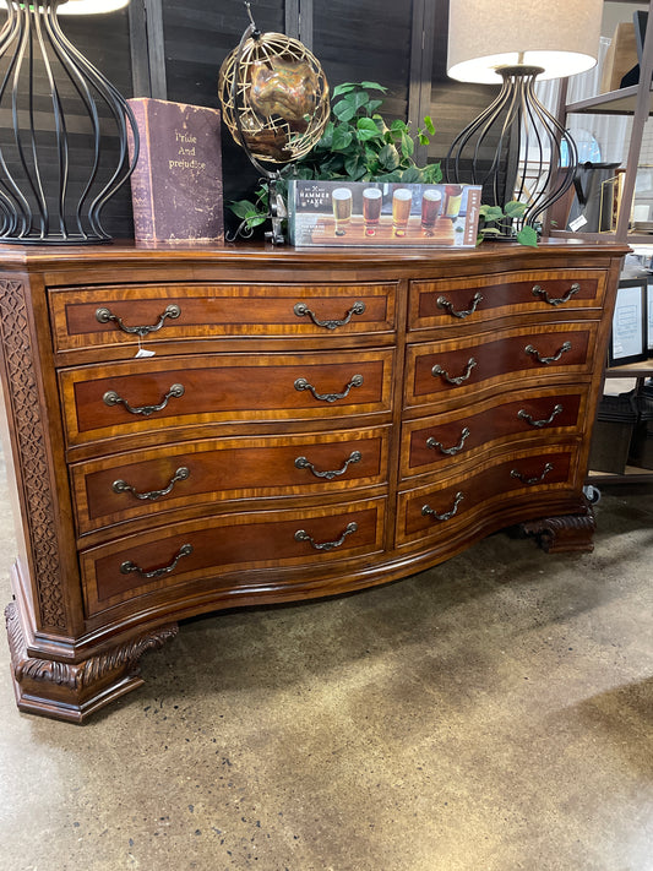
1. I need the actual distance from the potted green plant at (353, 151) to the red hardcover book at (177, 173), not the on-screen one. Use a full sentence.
The estimated distance from the red hardcover book at (177, 173) to the potted green plant at (353, 151) is 46 centimetres.
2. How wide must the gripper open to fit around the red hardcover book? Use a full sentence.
The physical width of the red hardcover book comes out to 19 centimetres.
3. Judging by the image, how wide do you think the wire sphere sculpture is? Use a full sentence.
The width across the wire sphere sculpture works out to 24 centimetres.
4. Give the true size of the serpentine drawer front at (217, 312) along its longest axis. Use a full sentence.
The span of the serpentine drawer front at (217, 312) along its longest direction is 70 centimetres.
